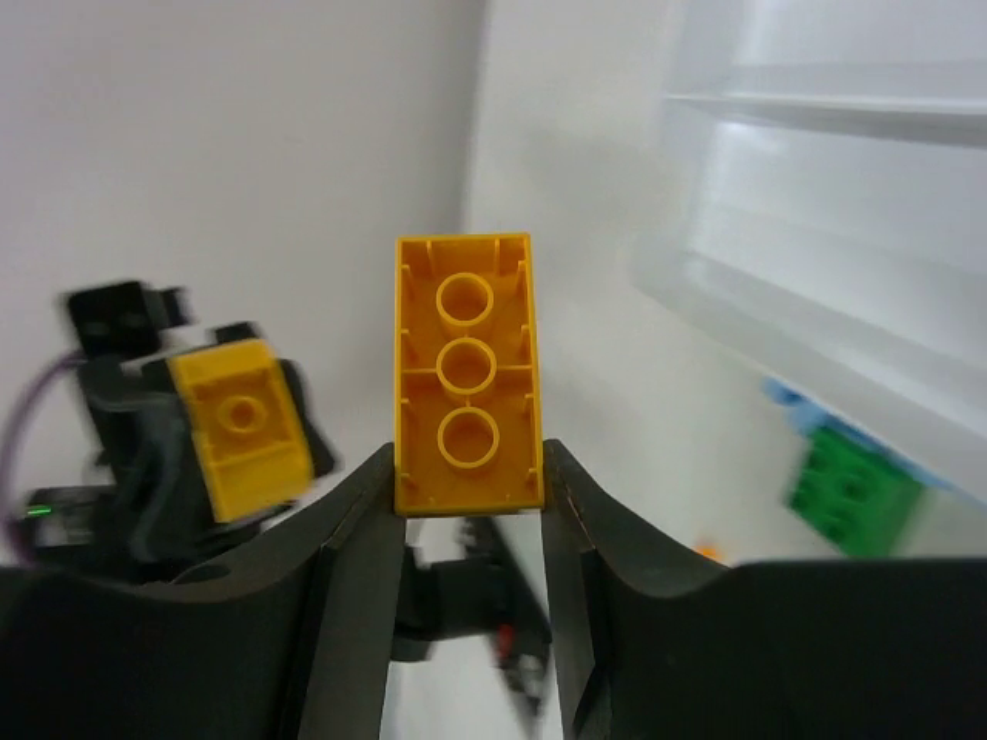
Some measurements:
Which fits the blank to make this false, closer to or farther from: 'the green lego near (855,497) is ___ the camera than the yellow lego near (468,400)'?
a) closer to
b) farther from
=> a
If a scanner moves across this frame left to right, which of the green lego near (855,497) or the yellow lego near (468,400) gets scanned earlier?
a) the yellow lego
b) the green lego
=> a
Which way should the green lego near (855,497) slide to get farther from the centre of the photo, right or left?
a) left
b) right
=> b
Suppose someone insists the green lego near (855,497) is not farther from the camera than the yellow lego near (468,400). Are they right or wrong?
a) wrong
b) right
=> a
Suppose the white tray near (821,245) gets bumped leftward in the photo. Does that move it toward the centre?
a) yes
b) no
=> a
